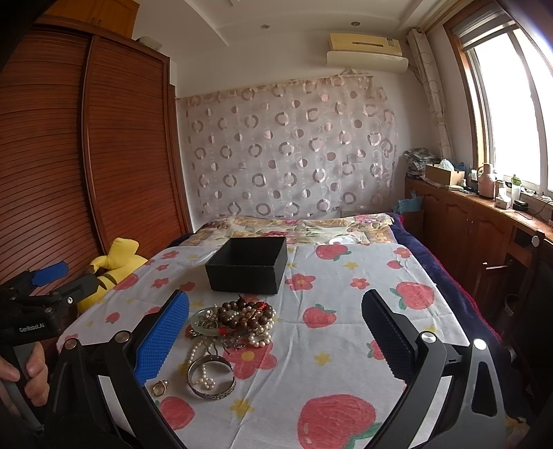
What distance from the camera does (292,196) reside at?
2.242 meters

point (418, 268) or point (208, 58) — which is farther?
point (208, 58)

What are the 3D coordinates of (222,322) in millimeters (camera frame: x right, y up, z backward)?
(-74, -123, -270)

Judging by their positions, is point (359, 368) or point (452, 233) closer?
point (359, 368)

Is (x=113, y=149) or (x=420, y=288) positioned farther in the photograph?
(x=113, y=149)

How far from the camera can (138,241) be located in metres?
1.017

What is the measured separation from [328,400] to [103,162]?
1.165 metres

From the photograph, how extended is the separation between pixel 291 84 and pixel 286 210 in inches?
54.55

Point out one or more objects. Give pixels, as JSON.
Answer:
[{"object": "gold ring", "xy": [159, 388]}, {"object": "open black box", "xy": [250, 264]}, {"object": "wooden cabinet", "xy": [484, 228]}, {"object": "silver bangle", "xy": [212, 378]}]

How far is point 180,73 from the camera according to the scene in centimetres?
187.2

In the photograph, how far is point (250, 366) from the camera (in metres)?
0.220

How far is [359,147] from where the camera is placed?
6.338 feet

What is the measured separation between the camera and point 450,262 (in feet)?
3.943

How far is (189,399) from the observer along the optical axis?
169 mm

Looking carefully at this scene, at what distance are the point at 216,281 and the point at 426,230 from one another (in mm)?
1903

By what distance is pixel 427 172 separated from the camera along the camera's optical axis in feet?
4.956

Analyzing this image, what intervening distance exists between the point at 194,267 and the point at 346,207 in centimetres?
198.8

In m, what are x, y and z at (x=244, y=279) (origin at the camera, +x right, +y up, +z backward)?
(-0.053, -0.079, -0.353)
